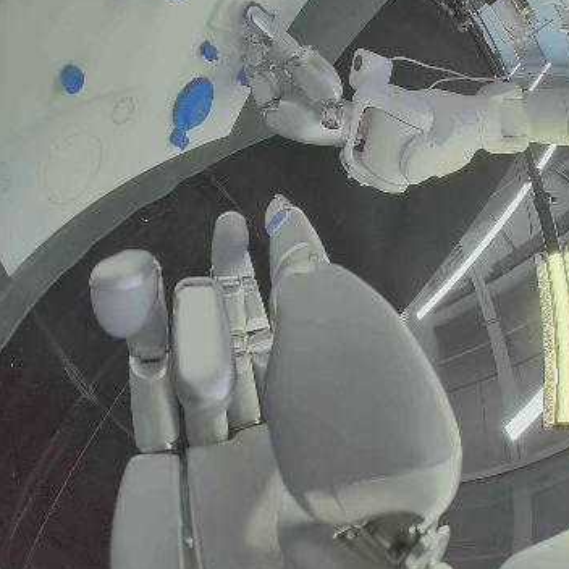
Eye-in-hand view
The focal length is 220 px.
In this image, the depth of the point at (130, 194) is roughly 9.9 inches.
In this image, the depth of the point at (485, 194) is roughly 37.7 inches.
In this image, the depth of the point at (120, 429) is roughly 20.2 inches.
